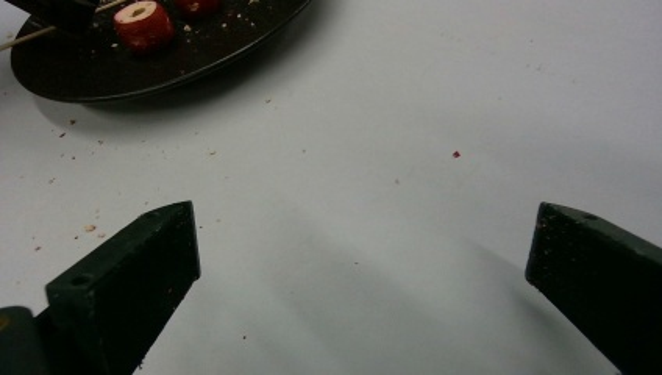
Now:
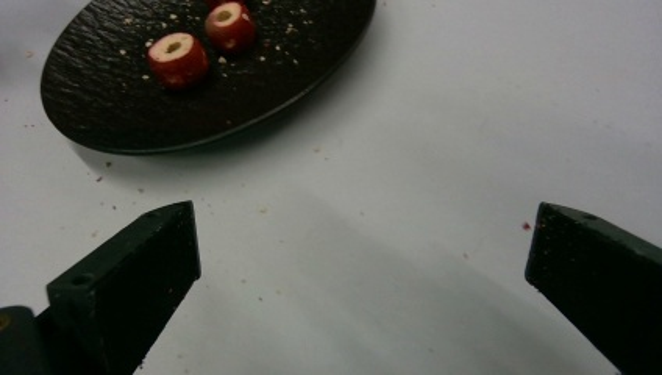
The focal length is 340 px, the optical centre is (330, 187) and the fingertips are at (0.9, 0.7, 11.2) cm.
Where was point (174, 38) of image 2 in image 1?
[139, 5]
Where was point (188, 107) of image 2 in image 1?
[150, 66]
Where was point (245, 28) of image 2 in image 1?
out of view
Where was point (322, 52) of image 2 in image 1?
[277, 14]
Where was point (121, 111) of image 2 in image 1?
[86, 72]
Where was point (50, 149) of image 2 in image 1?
[18, 110]
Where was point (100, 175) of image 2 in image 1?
[64, 132]
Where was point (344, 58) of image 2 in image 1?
[296, 12]
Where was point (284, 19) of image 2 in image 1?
out of view
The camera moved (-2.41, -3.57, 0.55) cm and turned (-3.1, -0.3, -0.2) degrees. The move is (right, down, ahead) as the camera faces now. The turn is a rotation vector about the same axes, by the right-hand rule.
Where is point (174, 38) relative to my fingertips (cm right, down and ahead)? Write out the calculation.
In image 1: (139, 5)
Lens distortion: small
Corrected for the turn = (139, 5) rotated by (3.1, 0.3, 0.2) degrees = (136, -19)
Shift in y = -19 - 38 = -57 px
Pixels from centre = -19 - 187 = -206 px
Depth = (focal length · move down - pixels from centre · move ahead) / shift = (340 · (-3.57) - (-206) · 0.55) / (-57) = (-1213.8 - (-113.3)) / (-57) = -1100.5 / (-57) = 19.3 cm
Right of the camera = (x - centre x) · depth / focal length = (174 - 330) · 19.3 / 340 = -8.9 cm
Down from the camera = (y - centre y) · depth / focal length = (38 - 187) · 19.3 / 340 = -8.5 cm
Offset = (right, down, depth) - fingertips = (-8.9, -8.5, 19.3) - (0.9, 0.7, 11.2) = (-9.8, -9.2, 8.1) cm
Between the fingers? no
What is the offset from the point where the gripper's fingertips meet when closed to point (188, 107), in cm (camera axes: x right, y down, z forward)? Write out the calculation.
In image 1: (150, 66)
Lens distortion: small
Corrected for the turn = (150, 66) rotated by (3.1, 0.3, 0.2) degrees = (149, 45)
Shift in y = 45 - 107 = -62 px
Pixels from centre = 45 - 187 = -142 px
Depth = (focal length · move down - pixels from centre · move ahead) / shift = (340 · (-3.57) - (-142) · 0.55) / (-62) = (-1213.8 - (-78.1)) / (-62) = -1135.7 / (-62) = 18.3 cm
Right of the camera = (x - centre x) · depth / focal length = (188 - 330) · 18.3 / 340 = -7.6 cm
Down from the camera = (y - centre y) · depth / focal length = (107 - 187) · 18.3 / 340 = -4.3 cm
Offset = (right, down, depth) - fingertips = (-7.6, -4.3, 18.3) - (0.9, 0.7, 11.2) = (-8.5, -5.0, 7.1) cm
Between the fingers? no
